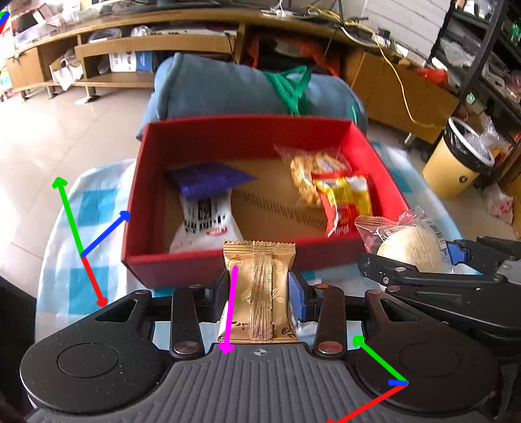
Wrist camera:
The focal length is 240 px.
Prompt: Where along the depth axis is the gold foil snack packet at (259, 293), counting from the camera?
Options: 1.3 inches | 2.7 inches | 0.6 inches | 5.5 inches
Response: 5.5 inches

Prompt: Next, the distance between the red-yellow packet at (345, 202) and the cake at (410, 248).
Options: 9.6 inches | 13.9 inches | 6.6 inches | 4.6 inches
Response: 4.6 inches

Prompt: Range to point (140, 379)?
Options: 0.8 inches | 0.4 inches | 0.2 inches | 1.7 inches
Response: 1.7 inches

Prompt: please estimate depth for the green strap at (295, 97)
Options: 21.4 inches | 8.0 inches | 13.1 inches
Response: 13.1 inches

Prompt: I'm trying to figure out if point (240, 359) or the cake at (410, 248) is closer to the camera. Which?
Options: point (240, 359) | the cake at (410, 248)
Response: point (240, 359)

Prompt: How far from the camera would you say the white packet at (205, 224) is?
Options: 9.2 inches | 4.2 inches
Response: 9.2 inches

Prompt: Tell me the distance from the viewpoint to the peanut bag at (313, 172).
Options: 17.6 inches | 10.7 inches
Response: 10.7 inches

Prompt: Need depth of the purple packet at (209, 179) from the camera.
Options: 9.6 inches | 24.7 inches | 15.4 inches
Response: 9.6 inches

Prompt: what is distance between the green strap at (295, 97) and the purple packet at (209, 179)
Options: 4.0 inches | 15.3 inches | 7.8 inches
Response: 7.8 inches

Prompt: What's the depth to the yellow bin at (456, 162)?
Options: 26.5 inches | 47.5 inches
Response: 26.5 inches

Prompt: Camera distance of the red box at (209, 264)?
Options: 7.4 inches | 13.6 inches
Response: 7.4 inches

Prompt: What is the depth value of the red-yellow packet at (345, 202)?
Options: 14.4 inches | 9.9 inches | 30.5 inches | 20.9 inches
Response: 9.9 inches

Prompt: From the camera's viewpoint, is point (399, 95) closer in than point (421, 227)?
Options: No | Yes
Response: No

